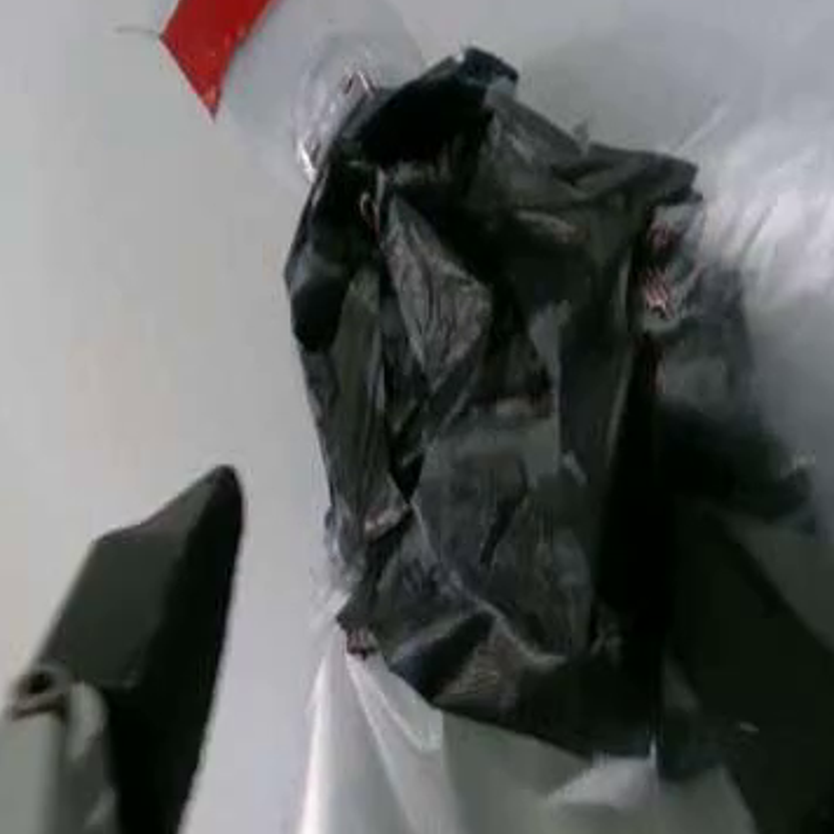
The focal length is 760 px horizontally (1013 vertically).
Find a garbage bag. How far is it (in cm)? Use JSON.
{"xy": [523, 352], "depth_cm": 13.2}
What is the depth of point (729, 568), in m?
0.096
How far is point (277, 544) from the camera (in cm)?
21.4
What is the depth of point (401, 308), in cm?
15.1
